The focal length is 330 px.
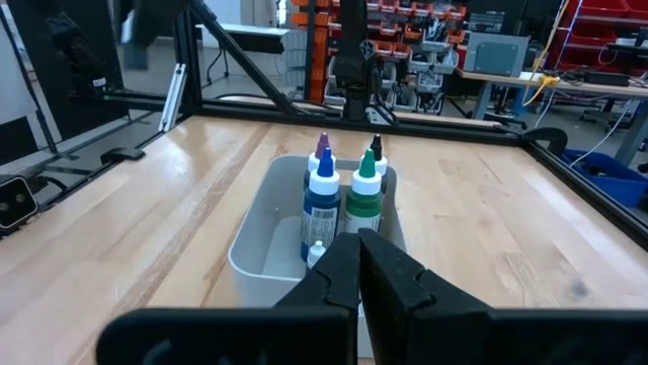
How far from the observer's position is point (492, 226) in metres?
0.423

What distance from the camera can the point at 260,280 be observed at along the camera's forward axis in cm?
20.7

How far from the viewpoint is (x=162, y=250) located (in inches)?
13.31

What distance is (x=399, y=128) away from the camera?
703mm

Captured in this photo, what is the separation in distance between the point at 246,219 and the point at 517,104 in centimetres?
384.5

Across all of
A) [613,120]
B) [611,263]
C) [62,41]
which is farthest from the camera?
[613,120]

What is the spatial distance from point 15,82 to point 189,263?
2.551 m

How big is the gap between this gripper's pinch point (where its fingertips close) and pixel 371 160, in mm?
202

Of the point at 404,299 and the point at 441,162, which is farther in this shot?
the point at 441,162

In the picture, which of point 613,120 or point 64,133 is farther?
point 613,120

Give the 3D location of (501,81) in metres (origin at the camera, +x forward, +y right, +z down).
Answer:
(2.018, 1.087, -0.634)

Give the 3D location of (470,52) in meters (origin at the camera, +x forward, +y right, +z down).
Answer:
(2.035, 0.900, -0.822)

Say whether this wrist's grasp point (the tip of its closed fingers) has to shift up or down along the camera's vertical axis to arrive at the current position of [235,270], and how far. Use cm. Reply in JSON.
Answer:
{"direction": "down", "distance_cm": 3.7}

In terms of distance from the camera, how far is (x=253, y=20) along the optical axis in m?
4.453

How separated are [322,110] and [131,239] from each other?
51.3 centimetres

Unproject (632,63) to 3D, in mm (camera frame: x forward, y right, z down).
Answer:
(3314, 3114, -1227)

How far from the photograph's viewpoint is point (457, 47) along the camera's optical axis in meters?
2.093

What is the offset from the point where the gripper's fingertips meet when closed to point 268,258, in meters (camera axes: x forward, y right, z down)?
(0.230, -0.070, 0.058)

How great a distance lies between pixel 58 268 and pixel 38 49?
8.599ft

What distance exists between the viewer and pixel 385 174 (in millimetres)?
343

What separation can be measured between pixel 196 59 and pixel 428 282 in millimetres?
743

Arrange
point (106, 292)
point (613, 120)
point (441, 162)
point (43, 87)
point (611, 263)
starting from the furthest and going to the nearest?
point (613, 120), point (43, 87), point (441, 162), point (611, 263), point (106, 292)

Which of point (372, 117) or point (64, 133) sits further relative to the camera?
point (64, 133)

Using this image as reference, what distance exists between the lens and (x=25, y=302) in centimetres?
27.1

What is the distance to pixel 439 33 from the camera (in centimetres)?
202.6

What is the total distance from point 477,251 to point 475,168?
9.89 inches

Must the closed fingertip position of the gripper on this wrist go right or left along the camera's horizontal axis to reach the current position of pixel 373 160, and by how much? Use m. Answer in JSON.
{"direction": "right", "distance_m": 0.033}
